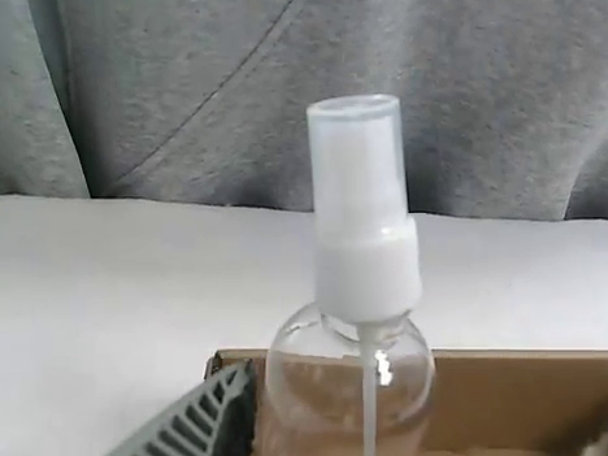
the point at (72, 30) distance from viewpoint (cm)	31
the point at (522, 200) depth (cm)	37
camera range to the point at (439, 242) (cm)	35
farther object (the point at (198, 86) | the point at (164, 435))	point at (198, 86)
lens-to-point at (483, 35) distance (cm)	31
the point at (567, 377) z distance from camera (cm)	20
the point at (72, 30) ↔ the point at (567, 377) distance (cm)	28
